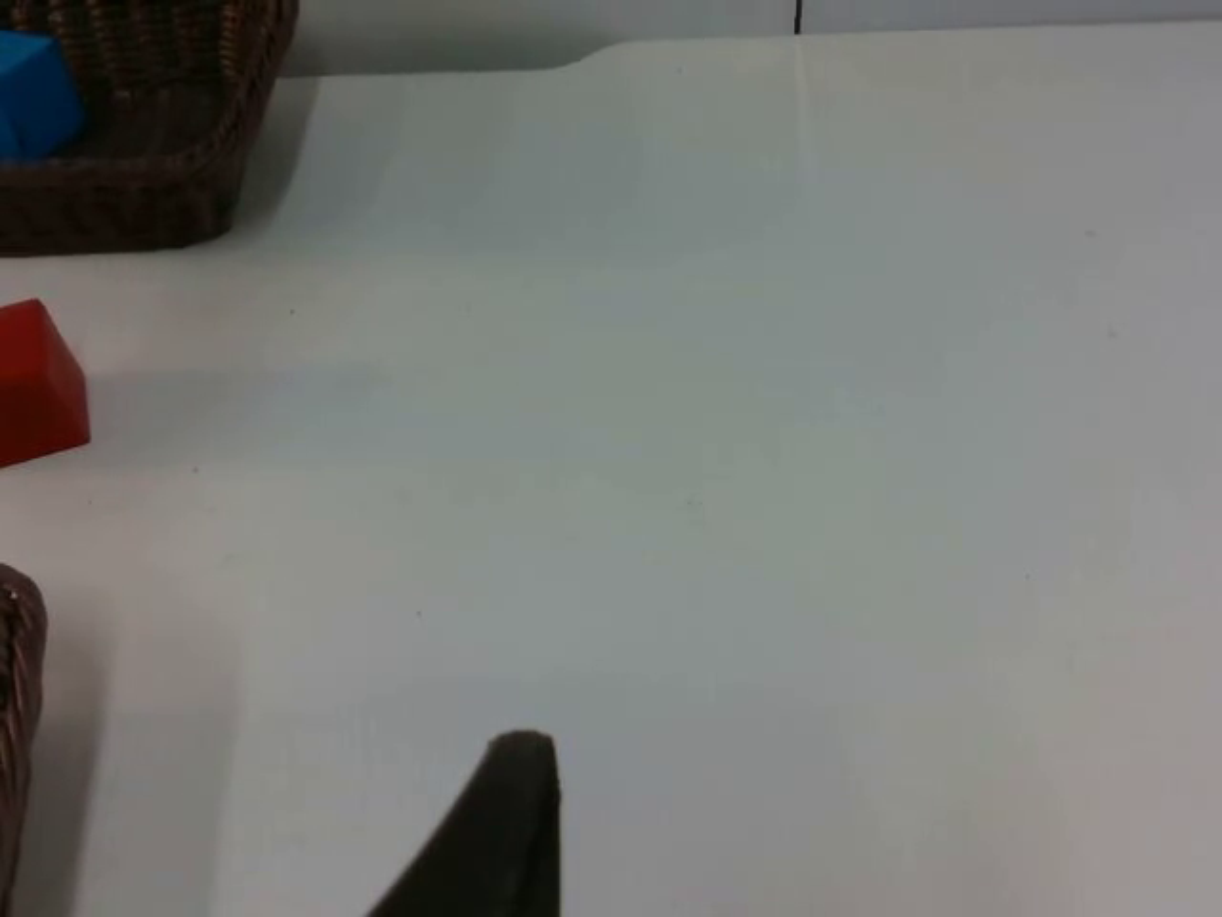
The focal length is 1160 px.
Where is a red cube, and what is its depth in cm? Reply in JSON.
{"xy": [44, 409], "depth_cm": 51.3}
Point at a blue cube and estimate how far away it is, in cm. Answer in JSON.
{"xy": [41, 104], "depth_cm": 63.4}
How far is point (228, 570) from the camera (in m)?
0.48
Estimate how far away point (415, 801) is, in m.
0.41
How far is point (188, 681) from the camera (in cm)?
45.2
